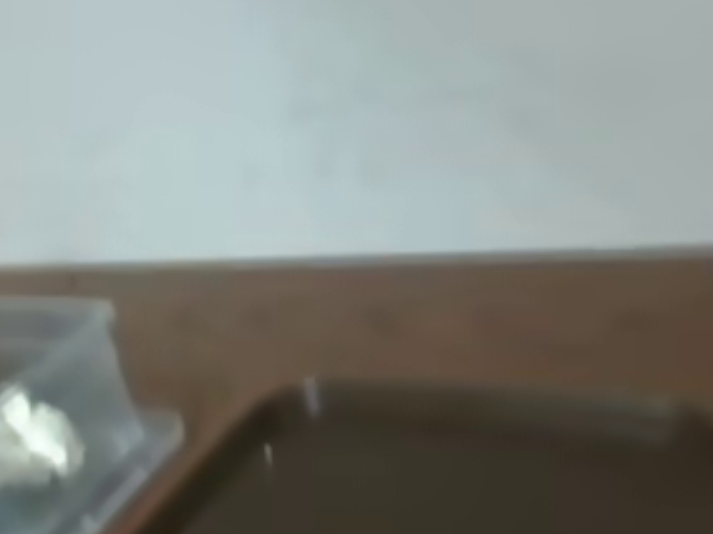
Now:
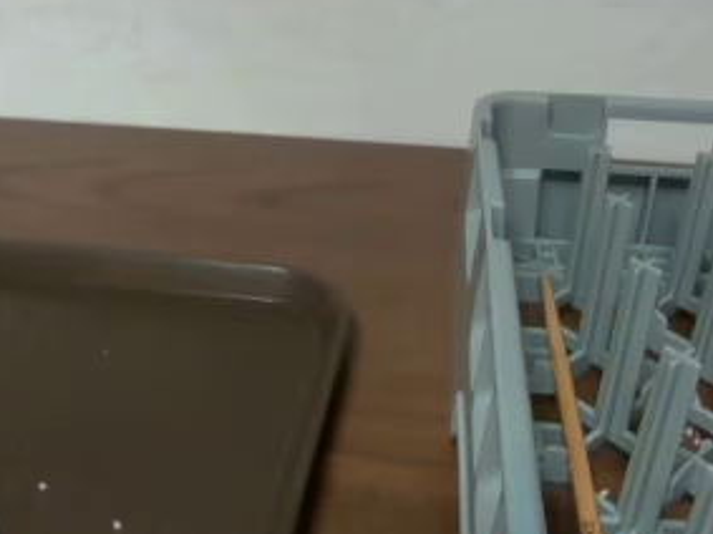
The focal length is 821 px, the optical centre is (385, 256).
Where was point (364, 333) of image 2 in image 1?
out of view
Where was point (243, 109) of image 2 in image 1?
[602, 231]
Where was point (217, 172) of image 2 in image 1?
[585, 297]
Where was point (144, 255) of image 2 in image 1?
[531, 393]
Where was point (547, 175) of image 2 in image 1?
out of view
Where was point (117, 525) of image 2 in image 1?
out of view
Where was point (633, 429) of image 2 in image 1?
out of view
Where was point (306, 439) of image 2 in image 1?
out of view
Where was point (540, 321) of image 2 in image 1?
out of view
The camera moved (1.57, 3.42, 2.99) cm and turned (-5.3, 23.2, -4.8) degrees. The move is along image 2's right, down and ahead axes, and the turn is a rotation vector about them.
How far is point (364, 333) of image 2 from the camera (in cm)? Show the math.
In image 1: out of view, so can't triangulate
Depth by eye ≈ 41.5 cm
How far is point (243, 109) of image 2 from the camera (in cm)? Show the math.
In image 1: (602, 231)
Lens distortion: small
With the camera's turn undone = (602, 231) rotated by (5.3, -23.2, 4.8) degrees = (269, 159)
Parallax in y = 159 - 109 = 50 px
Pixels from centre = 159 - 256 = -97 px
Depth = (focal length * move down - pixels from centre * move ahead) / parallax = (821 * 3.42 - (-97) * 2.99) / 50 = (2807.82 - (-290.03)) / 50 = 3097.85 / 50 = 62.0 cm
